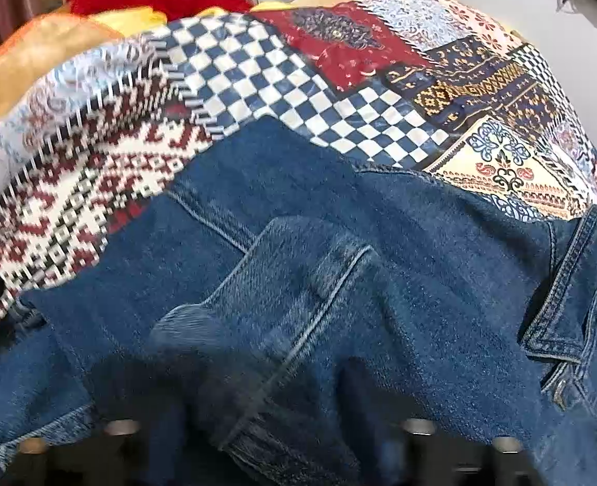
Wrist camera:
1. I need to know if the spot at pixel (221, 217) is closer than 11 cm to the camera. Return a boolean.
False
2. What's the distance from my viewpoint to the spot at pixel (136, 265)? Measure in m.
Somewhere near 0.148 m.
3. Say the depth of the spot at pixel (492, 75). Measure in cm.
Approximately 34.9 cm.
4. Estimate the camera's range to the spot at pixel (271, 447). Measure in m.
0.094 m from the camera.
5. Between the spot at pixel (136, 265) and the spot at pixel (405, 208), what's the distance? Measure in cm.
About 15.1 cm.
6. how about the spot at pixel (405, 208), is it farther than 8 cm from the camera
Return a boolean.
True
